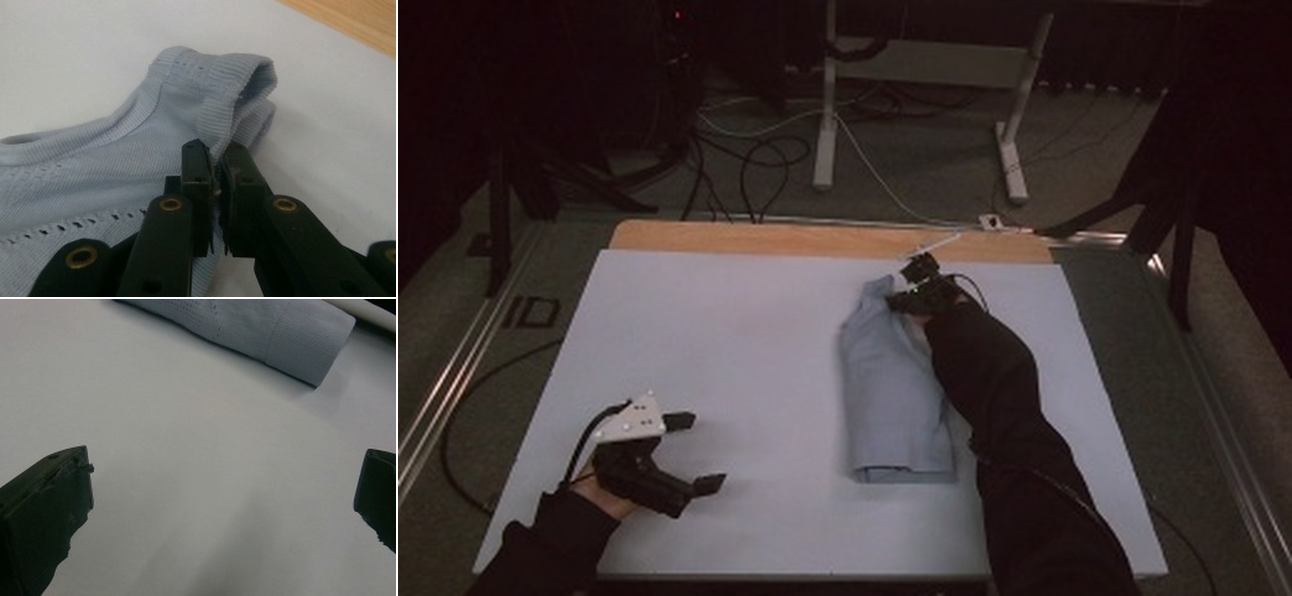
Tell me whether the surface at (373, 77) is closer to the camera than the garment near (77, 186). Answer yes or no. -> no
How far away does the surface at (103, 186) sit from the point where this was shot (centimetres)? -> 10.1 cm
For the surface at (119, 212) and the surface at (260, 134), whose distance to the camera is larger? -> the surface at (260, 134)
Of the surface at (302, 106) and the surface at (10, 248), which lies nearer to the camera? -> the surface at (10, 248)
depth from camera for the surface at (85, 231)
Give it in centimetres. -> 9.2 cm
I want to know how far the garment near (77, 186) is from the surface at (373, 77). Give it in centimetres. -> 15.7 cm
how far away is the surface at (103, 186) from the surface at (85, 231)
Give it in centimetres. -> 1.7 cm
